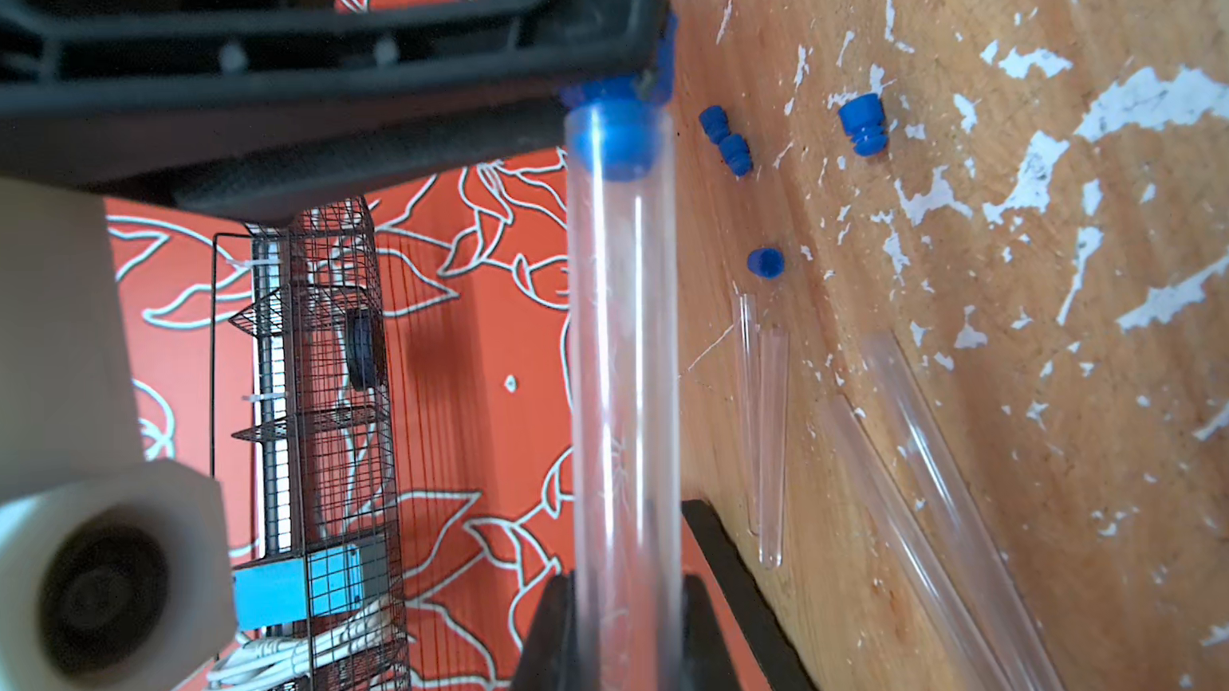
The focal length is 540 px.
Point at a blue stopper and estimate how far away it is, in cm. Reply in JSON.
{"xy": [862, 114], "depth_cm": 21.4}
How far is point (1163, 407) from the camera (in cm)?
14.0
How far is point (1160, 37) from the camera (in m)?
0.132
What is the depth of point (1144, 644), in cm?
15.1
